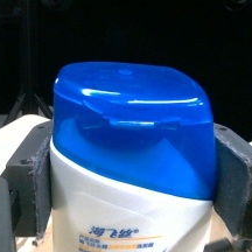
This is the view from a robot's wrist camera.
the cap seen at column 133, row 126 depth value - 0.07 m
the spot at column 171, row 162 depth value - 0.07 m
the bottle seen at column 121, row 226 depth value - 0.07 m
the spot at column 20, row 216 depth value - 0.07 m
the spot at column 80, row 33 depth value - 1.27 m
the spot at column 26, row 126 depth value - 0.54 m
